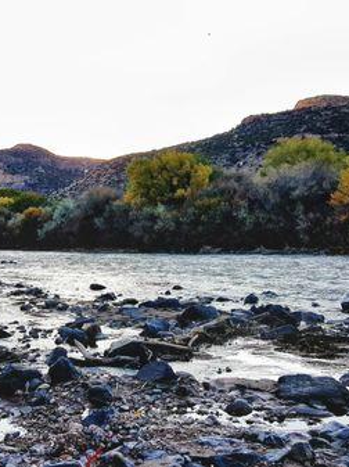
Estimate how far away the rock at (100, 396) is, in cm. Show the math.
Endpoints: (85, 396), (112, 396)
Actual span ≈ 27.5 cm
Span in the image = 112 − 85 = 27 px
Focal length ≈ 570 px
Depth = focal length × actual span ÷ span in the image = 570 × 27.5 ÷ 27 = 580.6 cm
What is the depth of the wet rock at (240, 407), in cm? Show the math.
Endpoints: (224, 409), (253, 409)
Actual span ≈ 27.3 cm
Span in the image = 253 − 224 = 29 px
Depth = focal length × actual span ÷ span in the image = 570 × 27.3 ÷ 29 = 536.6 cm
